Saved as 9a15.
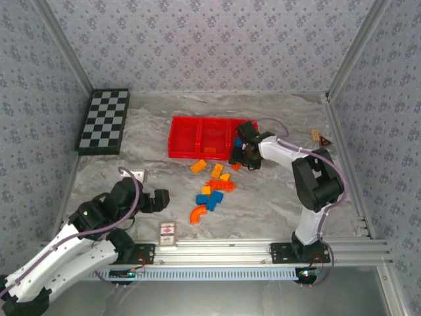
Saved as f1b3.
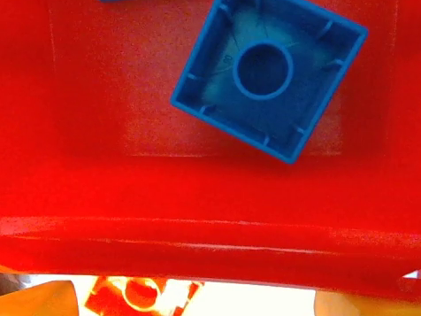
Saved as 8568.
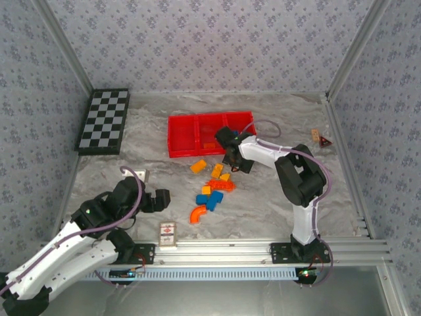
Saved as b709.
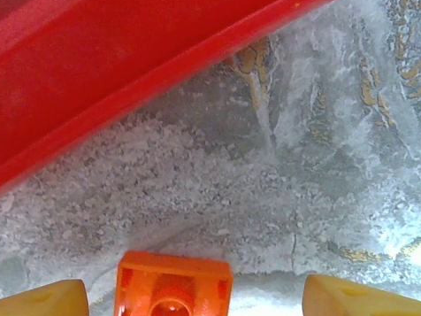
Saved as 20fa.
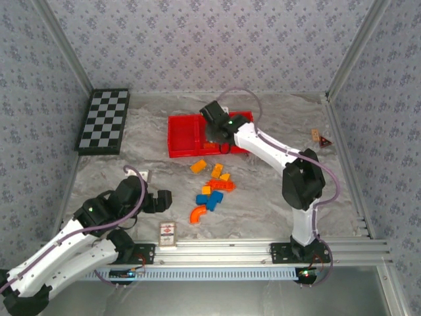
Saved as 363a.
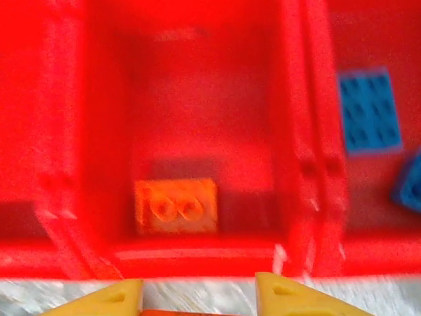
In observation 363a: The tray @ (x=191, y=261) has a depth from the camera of 7.3 in.
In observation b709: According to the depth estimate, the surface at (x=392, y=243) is 4.3 in from the camera.
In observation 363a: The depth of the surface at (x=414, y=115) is 8.8 in.
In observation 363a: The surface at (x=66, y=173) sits 6.4 in from the camera.
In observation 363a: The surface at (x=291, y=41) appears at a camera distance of 6.4 in.
